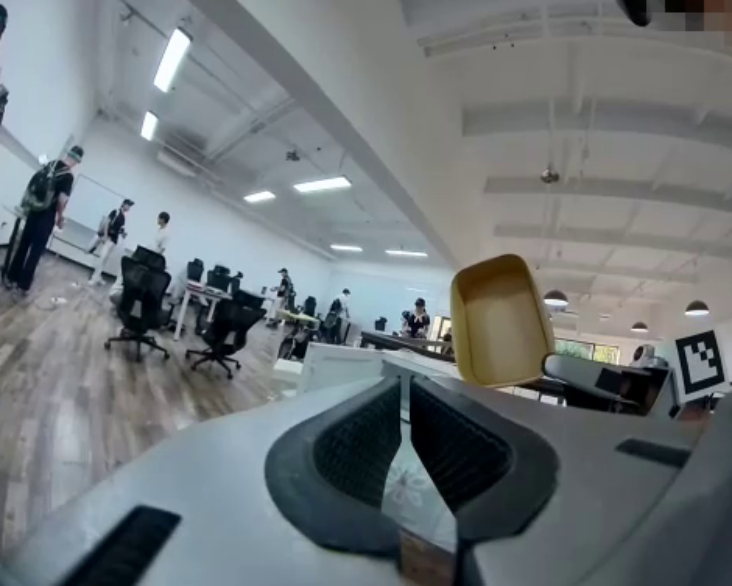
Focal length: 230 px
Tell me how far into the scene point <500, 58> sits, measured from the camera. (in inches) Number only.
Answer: 51.1
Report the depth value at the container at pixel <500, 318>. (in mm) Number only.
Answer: 257
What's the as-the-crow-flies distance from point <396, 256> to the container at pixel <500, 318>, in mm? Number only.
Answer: 6265
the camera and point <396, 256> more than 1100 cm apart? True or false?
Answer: False
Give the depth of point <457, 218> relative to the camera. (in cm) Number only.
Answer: 271.7
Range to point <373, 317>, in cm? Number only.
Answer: 642.1
